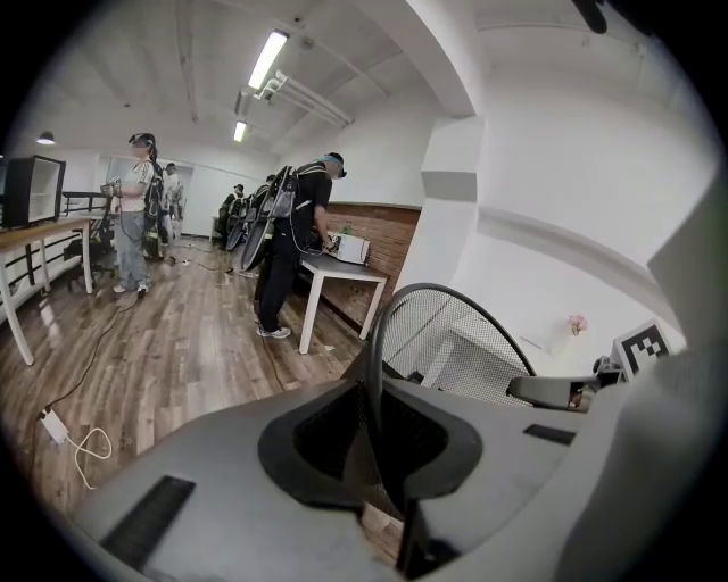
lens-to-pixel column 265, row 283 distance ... 1.3m
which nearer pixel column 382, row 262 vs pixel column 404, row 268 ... pixel column 404, row 268
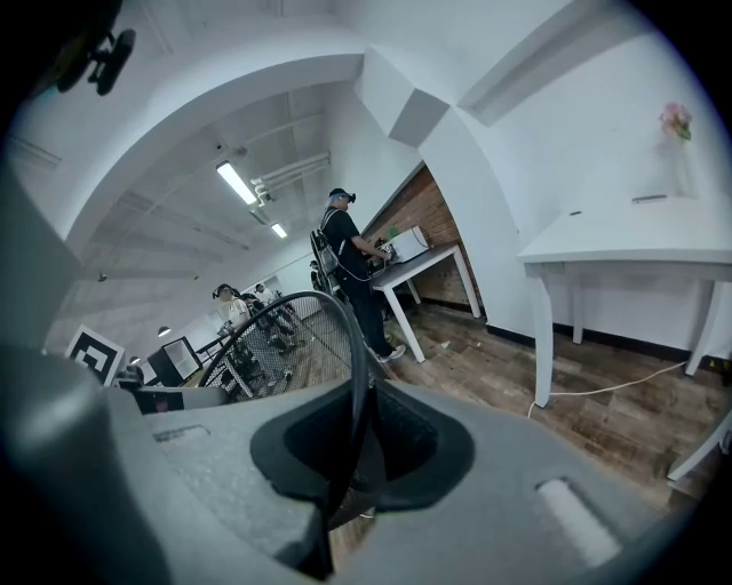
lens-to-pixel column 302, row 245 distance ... 5.1m
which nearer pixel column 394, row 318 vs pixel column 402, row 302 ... pixel column 394, row 318
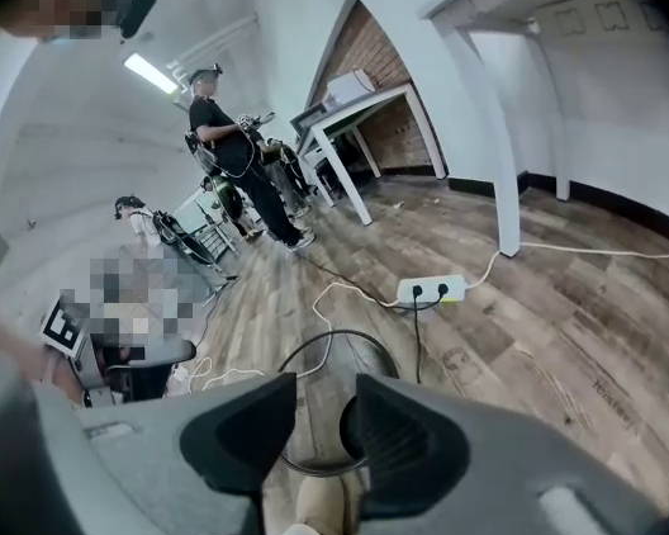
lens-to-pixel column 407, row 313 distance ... 0.6m
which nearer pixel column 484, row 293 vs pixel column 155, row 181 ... pixel column 484, row 293
